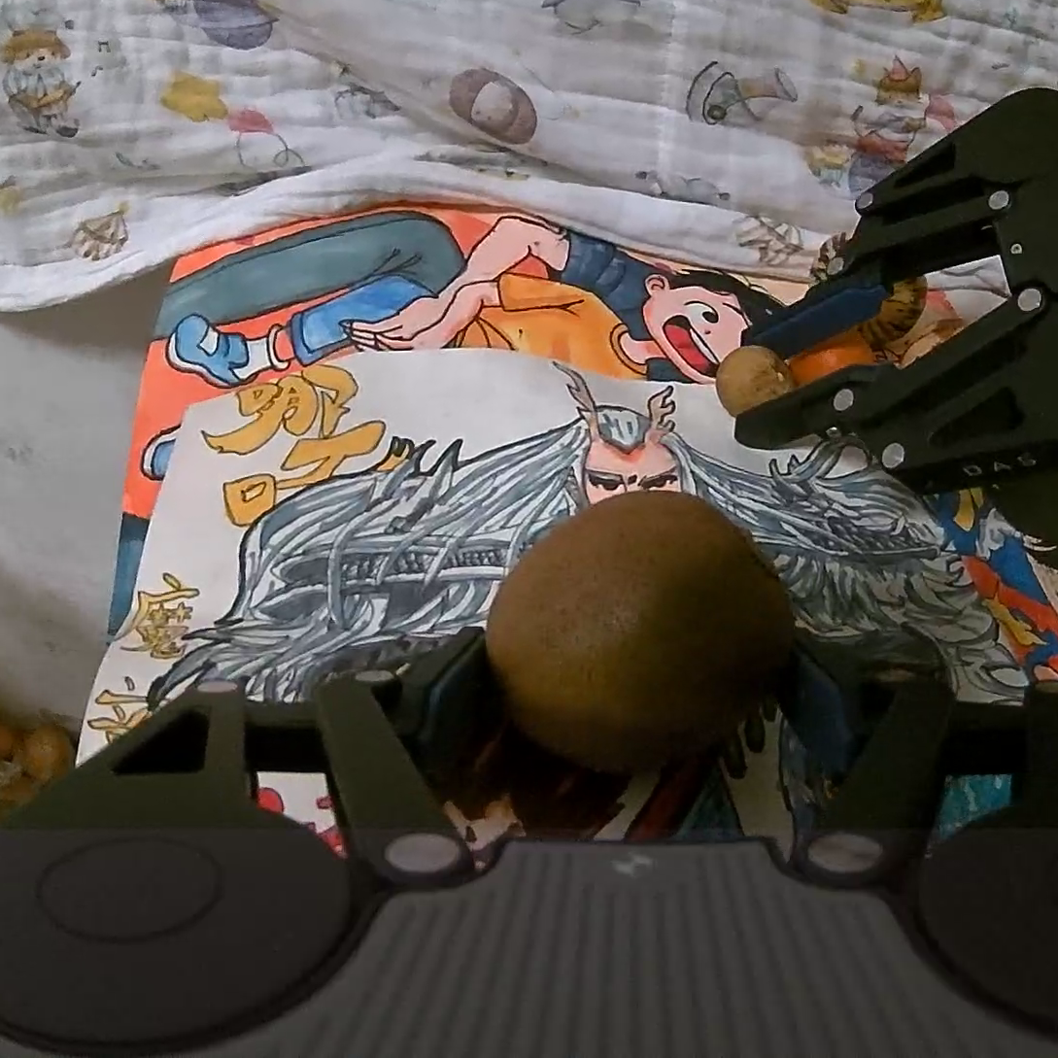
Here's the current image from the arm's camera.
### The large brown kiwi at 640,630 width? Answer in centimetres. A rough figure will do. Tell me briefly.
6cm or so.

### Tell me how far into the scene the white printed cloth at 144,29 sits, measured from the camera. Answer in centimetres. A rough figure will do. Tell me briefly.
Roughly 20cm from the viewpoint.

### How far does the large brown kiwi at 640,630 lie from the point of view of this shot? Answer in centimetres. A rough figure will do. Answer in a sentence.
The depth is 13cm.

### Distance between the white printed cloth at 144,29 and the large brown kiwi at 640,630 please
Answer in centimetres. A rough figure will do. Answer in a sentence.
The distance is about 31cm.

